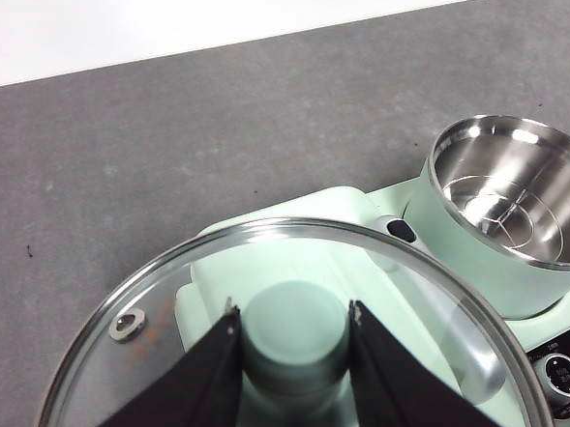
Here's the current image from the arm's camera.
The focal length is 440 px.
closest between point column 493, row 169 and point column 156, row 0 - Point column 493, row 169.
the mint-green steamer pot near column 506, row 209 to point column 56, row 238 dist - 17.1 inches.
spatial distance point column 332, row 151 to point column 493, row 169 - 7.9 inches.
